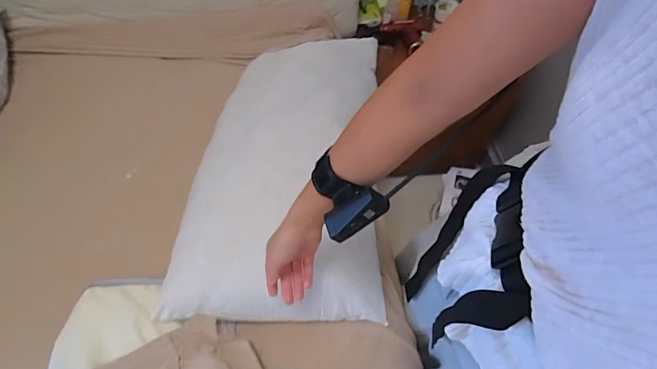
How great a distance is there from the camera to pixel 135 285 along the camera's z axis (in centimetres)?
73.1

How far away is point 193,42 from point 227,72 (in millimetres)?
122

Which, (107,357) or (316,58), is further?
(316,58)

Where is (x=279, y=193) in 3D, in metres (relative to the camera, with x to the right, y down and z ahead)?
(-0.086, 0.016, 0.717)

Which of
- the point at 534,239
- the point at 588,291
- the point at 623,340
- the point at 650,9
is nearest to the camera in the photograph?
the point at 650,9

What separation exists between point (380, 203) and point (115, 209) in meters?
0.717

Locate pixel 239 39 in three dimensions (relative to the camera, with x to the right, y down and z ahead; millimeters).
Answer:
(-258, -420, 1192)

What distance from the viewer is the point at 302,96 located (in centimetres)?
80.8

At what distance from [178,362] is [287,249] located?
11.41 inches

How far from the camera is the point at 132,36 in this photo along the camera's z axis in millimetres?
1141

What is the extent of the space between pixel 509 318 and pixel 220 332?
0.505 m

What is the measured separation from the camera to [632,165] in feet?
0.580

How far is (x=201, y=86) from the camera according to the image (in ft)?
3.868

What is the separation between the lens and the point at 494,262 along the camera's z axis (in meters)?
0.347

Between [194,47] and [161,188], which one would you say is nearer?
[161,188]

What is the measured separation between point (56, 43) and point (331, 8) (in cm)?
75.4

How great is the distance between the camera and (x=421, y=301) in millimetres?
672

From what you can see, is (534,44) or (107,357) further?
(107,357)

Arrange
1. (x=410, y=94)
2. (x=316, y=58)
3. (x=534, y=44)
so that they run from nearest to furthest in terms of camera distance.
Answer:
(x=534, y=44)
(x=410, y=94)
(x=316, y=58)

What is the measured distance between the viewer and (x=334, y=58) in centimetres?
89.0

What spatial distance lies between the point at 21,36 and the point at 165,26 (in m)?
0.366

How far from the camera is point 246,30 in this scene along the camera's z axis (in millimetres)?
1179

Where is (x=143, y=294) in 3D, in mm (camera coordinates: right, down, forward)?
(-325, 193, 721)
